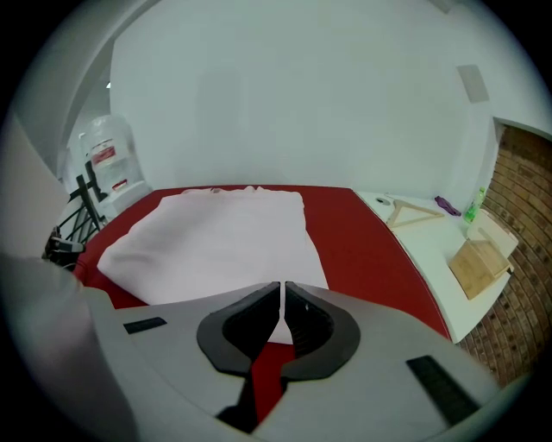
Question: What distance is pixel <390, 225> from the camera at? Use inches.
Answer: 12.4 inches.

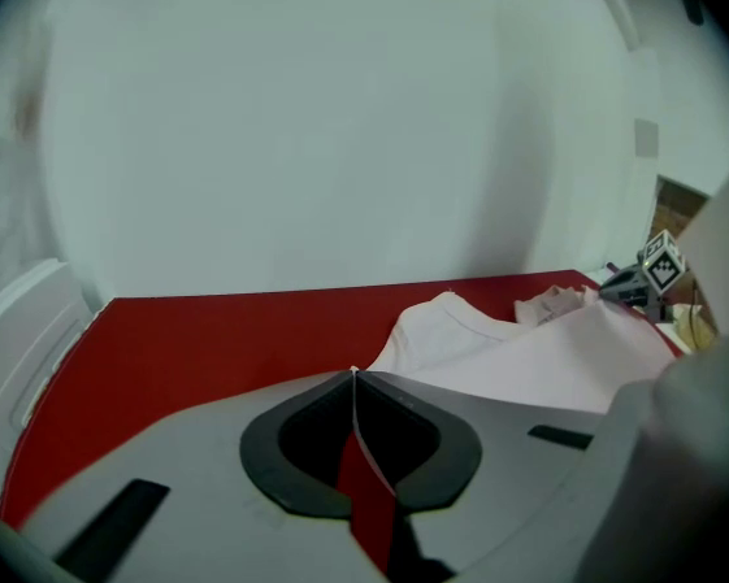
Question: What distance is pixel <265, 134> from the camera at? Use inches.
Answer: 5.8 inches.

